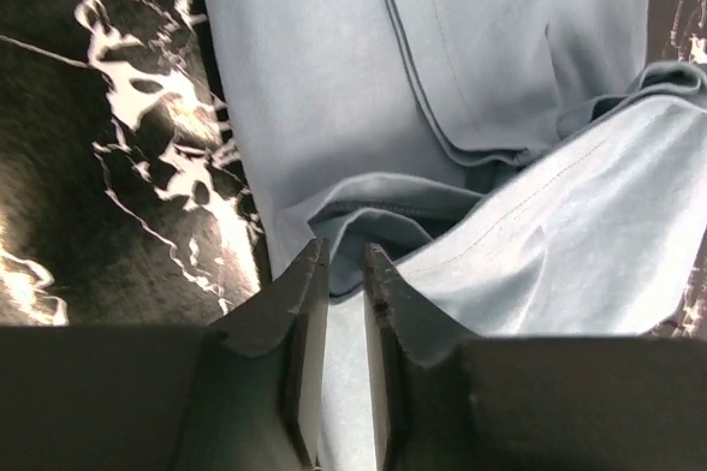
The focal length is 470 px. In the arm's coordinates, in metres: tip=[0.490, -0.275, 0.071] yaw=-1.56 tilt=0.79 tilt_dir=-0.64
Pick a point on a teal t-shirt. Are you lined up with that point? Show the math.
Teal t-shirt: pixel (470, 43)
Spot straight below the gripper: (310, 229)
Gap right in the image ~ 0.090 m
Gap up in the image ~ 0.068 m
Image right, in the arm's axes = (cos(yaw), sin(yaw)) = (cos(-1.56), sin(-1.56)) = (0.011, -1.000)
Image up, in the arm's axes = (-sin(yaw), cos(yaw)) = (1.000, 0.011)
Move = gap right * image right + gap up * image up = 0.090 * (0.011, -1.000) + 0.068 * (1.000, 0.011) = (0.069, -0.089) m
Goal = tip + move = (0.490, -0.275) + (0.069, -0.089) = (0.559, -0.364) m
Length of the move = sqrt(0.069**2 + (-0.089)**2) = 0.113 m
Lined up (within 0.02 m)? 0.113 >= 0.02, so no
